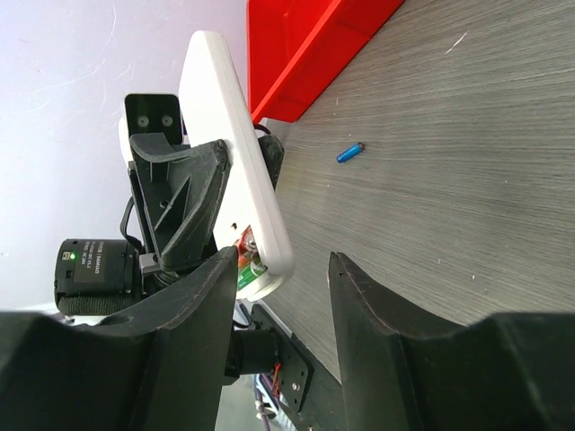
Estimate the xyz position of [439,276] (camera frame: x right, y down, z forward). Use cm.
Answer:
(13.1, 5.3, 30.4)

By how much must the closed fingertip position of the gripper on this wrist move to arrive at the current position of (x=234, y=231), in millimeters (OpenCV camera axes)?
(-22, -11, 13)

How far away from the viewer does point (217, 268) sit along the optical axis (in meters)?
0.117

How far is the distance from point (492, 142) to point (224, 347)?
0.864 feet

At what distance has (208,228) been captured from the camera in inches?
6.94

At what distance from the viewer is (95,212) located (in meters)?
0.645

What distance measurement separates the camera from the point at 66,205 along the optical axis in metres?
0.623

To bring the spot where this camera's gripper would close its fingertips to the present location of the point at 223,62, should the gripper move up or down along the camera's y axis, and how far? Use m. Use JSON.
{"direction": "up", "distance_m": 0.090}

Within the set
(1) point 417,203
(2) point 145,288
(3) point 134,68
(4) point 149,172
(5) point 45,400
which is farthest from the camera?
(3) point 134,68

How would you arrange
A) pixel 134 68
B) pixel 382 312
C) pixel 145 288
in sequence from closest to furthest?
1. pixel 382 312
2. pixel 145 288
3. pixel 134 68

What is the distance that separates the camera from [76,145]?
61.0 cm

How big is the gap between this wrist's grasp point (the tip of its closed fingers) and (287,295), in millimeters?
396

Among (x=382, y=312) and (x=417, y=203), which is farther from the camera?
(x=417, y=203)

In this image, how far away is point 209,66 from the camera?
0.164m

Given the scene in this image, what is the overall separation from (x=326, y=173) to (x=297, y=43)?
28.0cm

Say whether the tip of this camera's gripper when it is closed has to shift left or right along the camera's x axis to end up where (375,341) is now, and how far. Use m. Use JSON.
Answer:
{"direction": "right", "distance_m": 0.020}

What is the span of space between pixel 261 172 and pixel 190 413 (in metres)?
0.094

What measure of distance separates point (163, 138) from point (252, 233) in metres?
0.125

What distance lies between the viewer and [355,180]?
0.425 meters

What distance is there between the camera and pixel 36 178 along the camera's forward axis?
1.952ft

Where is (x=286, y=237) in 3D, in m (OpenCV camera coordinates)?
(-0.001, 0.009, 0.142)

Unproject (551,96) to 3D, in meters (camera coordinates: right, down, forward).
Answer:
(0.184, -0.083, 0.244)

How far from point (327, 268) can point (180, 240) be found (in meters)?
0.300

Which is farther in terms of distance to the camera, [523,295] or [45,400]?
[523,295]

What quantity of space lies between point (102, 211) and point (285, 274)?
2.018ft

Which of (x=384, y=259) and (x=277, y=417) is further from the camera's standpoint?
(x=277, y=417)

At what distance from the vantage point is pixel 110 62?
605 mm
